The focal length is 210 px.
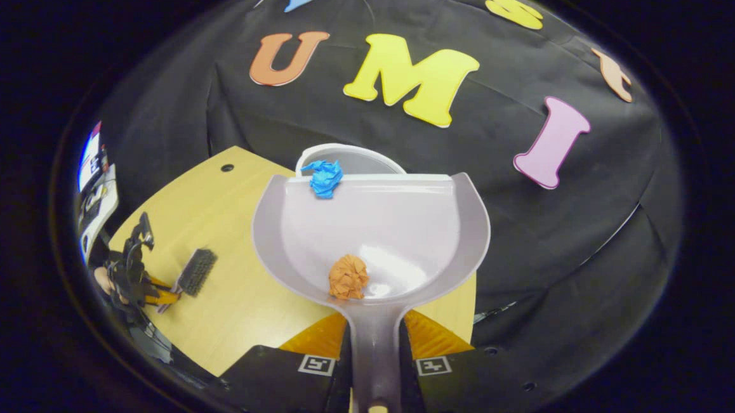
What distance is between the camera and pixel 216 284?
34.8 centimetres

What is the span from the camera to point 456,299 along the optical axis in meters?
0.461

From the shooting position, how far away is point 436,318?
1.338ft

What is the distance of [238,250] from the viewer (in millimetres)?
432

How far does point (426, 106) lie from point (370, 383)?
1.876 ft

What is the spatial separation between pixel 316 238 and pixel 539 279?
87.4 centimetres

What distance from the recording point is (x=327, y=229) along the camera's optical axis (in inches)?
7.38

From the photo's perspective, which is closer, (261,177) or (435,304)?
(435,304)

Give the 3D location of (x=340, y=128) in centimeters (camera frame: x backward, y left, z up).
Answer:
(-58.7, 8.0, 26.8)

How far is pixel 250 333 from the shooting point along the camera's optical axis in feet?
0.956

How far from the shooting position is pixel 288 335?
1.035 ft

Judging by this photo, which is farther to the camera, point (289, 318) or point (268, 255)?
point (289, 318)

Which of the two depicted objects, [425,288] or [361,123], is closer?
[425,288]

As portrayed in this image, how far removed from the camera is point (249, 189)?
1.984 ft

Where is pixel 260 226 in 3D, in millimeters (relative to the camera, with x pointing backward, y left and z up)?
(-159, 90, -17)

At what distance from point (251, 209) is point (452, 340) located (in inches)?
23.86

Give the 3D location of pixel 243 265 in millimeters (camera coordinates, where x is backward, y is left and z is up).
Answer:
(-408, 292, -146)

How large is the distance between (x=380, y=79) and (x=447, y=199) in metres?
0.457

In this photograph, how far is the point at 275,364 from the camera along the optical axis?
5.4 centimetres

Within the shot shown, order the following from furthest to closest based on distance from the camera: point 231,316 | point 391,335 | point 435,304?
point 435,304 > point 231,316 > point 391,335

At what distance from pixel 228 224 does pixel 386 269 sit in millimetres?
508

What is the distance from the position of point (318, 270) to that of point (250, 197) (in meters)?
0.533

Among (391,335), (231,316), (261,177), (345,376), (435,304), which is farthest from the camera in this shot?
(261,177)
